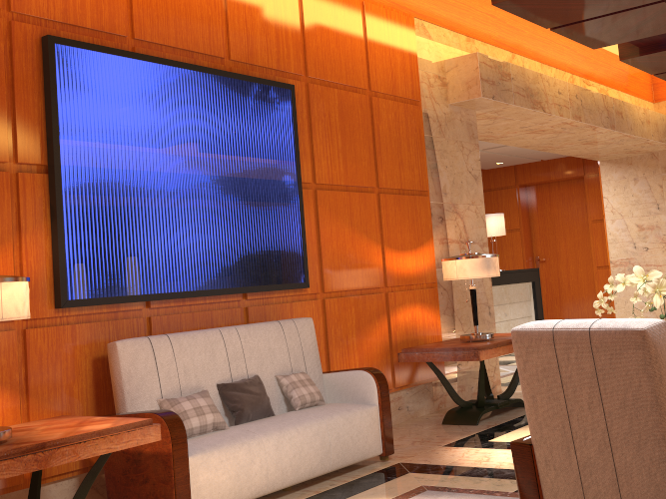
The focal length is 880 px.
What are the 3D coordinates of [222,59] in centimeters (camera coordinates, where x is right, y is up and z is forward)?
(-73, 126, 586)

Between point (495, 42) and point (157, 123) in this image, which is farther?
point (495, 42)

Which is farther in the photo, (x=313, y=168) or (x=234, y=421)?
(x=313, y=168)

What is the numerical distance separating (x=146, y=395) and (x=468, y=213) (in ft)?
14.3

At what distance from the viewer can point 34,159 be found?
4683mm

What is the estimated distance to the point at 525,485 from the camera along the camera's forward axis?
2921 millimetres

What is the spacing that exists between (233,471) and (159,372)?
682mm

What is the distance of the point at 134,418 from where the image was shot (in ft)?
13.5

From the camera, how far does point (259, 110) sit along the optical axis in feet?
19.7

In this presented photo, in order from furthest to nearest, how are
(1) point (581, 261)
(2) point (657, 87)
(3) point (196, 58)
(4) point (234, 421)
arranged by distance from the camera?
(1) point (581, 261)
(2) point (657, 87)
(3) point (196, 58)
(4) point (234, 421)

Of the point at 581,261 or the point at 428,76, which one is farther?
the point at 581,261

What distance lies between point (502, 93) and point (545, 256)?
8.18 metres

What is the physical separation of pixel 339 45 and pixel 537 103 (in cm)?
290

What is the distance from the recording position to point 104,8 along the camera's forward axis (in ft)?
16.8

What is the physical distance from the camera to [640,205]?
1321 centimetres

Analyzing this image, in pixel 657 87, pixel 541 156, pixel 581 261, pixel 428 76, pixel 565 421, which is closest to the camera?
pixel 565 421

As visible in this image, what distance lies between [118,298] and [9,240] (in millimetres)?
688

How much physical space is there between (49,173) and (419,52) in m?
4.12

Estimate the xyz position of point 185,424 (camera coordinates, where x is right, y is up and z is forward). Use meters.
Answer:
(-0.77, -0.91, 4.71)

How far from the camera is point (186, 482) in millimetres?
4344

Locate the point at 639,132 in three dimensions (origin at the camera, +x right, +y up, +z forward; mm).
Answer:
(4011, 1533, 11331)

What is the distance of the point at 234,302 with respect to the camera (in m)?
5.76

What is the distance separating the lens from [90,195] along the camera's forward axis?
4876 millimetres
